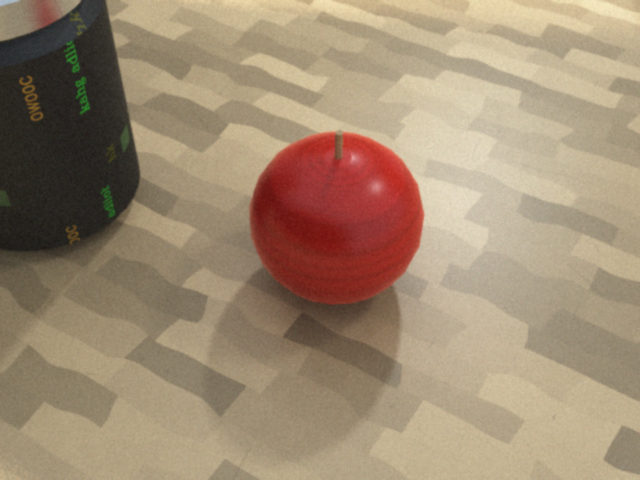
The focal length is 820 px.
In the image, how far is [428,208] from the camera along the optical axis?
332mm

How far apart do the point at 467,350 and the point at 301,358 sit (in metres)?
0.057

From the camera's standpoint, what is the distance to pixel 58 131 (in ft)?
0.898

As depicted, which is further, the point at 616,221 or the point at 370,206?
the point at 616,221

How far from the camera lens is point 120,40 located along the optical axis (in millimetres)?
412

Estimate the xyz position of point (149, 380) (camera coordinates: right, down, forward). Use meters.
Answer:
(-0.057, 0.047, 0.274)

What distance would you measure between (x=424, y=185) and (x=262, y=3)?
0.160 meters

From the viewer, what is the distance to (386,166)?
27.0 centimetres

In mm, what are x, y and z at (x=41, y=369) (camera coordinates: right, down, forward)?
(-94, 44, 277)

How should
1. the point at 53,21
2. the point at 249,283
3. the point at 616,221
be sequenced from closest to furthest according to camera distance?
1. the point at 53,21
2. the point at 249,283
3. the point at 616,221

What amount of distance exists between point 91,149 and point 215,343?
0.266 feet

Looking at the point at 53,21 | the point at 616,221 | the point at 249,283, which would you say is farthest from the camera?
the point at 616,221

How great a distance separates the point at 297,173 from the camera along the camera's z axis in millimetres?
266

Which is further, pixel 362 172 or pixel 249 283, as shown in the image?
pixel 249 283

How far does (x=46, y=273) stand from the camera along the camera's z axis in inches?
12.05

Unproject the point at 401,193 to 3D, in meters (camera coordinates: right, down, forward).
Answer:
(0.027, -0.015, 0.268)

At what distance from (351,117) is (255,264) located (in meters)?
0.097

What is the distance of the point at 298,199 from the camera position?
10.29 inches

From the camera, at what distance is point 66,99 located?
0.269m

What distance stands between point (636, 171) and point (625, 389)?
113 millimetres

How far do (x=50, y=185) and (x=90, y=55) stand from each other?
0.159 feet

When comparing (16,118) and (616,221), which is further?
(616,221)

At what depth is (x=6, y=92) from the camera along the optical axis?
255mm
